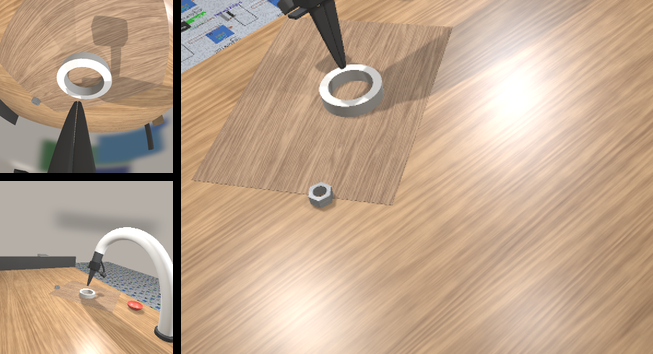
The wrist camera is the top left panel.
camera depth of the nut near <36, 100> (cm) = 25
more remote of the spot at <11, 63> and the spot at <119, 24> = spot at <11, 63>
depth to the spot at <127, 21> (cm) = 8
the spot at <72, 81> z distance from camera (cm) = 18
